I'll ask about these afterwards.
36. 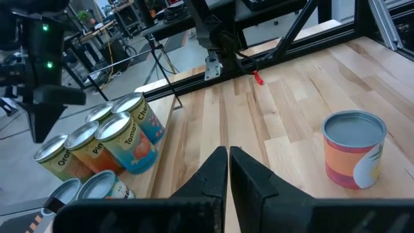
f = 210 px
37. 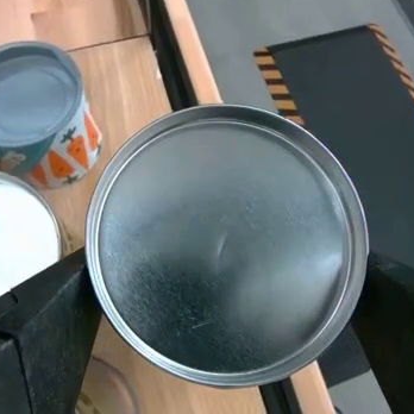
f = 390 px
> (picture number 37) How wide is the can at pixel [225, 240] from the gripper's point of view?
2.6 inches
